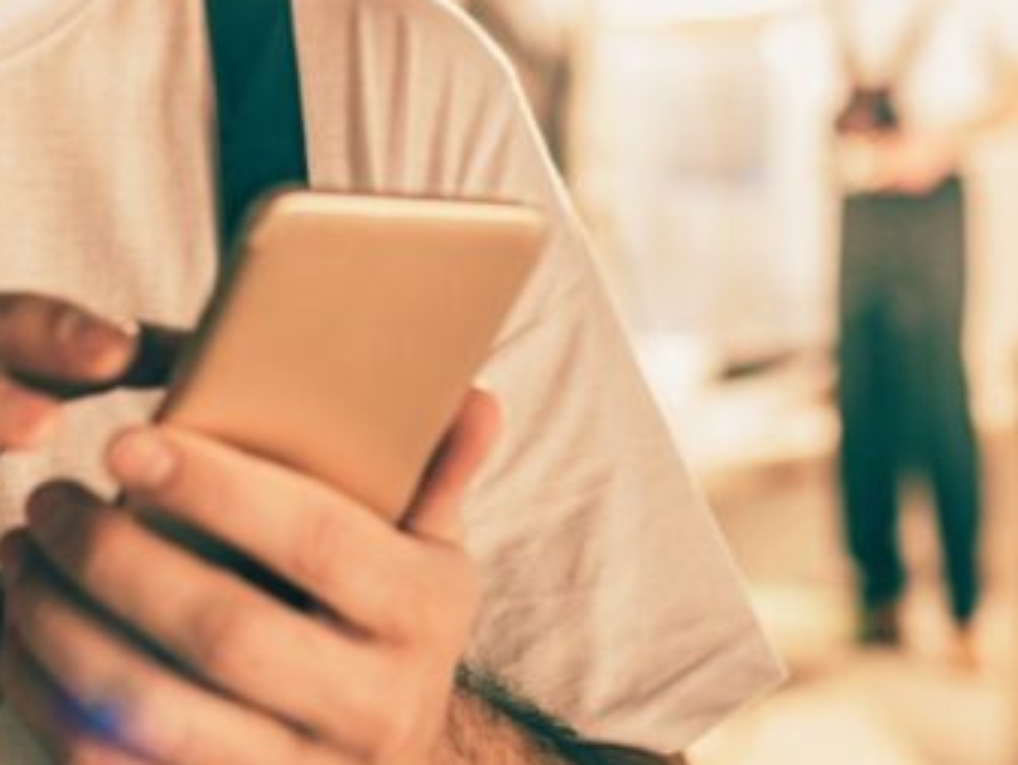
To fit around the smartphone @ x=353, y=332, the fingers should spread 83 millimeters.
